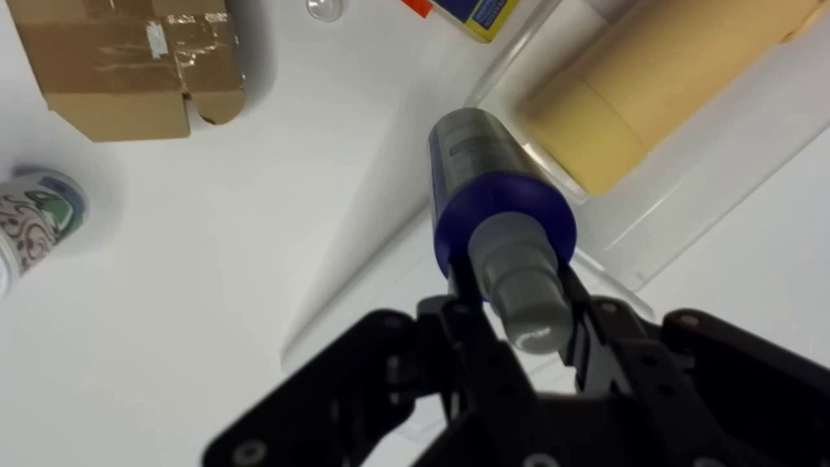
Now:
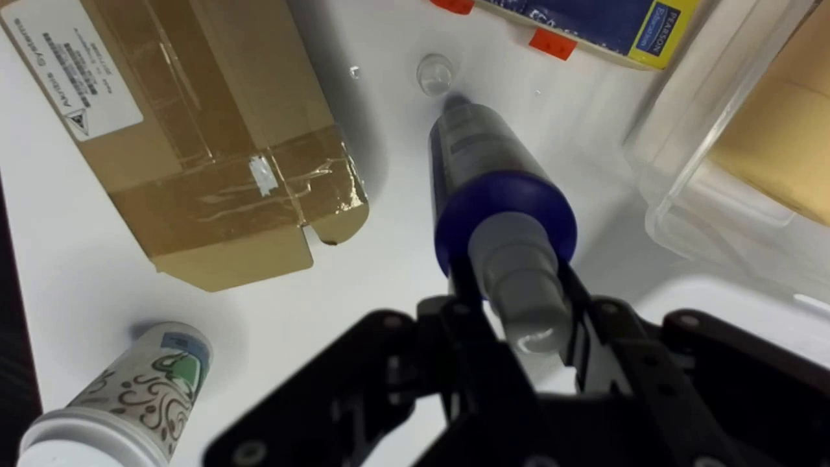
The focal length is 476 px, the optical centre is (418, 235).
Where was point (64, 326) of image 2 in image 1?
out of view
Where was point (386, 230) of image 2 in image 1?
[265, 131]
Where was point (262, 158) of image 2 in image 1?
[158, 25]
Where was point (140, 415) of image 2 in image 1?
[2, 222]
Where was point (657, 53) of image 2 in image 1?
[487, 27]
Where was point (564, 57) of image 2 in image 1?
[423, 15]
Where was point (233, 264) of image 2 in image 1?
[118, 118]
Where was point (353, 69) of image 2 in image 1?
out of view
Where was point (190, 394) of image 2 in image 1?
[56, 230]
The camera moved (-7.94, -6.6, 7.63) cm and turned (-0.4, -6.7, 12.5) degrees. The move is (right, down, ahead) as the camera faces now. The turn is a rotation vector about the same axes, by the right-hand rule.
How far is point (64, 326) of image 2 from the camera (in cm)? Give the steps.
Match in image 1: out of view, so can't triangulate
Estimated depth ≈ 39.7 cm
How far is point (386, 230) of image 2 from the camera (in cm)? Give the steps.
Match in image 1: (265, 131)
Lens distortion: small
Without the rotation = (265, 131) rotated by (0.4, 6.7, -12.5) degrees = (305, 160)
Disparity in x = 305 − 386 = -81 px
Pixels from centre = 305 − 418 = -113 px
Depth = (focal length × move right − pixels from centre × move ahead) / disparity = (476 × (-7.94) − (-113) × 7.63) / (-81) = (-3779.44 − (-862.19)) / (-81) = -2917.25 / (-81) = 36.0 cm
